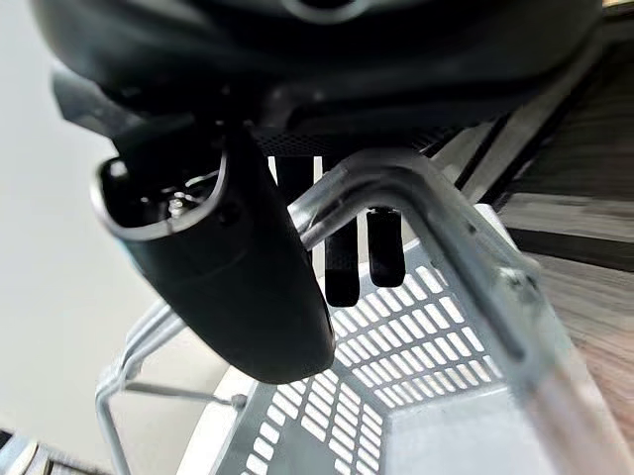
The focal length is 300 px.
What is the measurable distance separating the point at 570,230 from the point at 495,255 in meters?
1.016

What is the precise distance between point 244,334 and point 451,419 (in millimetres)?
352

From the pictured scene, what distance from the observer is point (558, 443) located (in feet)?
0.319

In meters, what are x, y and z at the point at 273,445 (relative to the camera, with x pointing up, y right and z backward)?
(-0.172, -0.036, -0.258)

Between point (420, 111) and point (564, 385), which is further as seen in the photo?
point (564, 385)

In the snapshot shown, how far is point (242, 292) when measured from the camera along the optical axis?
0.209 ft

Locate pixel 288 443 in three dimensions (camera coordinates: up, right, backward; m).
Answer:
(-0.177, -0.025, -0.269)

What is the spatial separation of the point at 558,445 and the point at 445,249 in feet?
0.255

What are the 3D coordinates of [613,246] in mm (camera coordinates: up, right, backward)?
(1, 740, -735)

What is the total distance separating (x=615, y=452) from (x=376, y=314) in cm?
23.3

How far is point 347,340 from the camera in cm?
34.5

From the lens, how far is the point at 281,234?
62mm

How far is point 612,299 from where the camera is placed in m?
0.665

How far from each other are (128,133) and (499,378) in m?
0.388

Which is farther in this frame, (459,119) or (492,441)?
(492,441)

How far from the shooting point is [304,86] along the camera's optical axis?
0.050m

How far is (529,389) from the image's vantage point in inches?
3.79

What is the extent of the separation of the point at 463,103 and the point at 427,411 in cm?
39.1

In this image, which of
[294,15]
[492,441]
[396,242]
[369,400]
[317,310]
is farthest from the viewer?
[369,400]

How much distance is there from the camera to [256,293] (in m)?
0.065

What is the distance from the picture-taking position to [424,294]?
0.303 m

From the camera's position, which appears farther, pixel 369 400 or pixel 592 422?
pixel 369 400

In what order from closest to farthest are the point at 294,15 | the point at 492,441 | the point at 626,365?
the point at 294,15, the point at 492,441, the point at 626,365
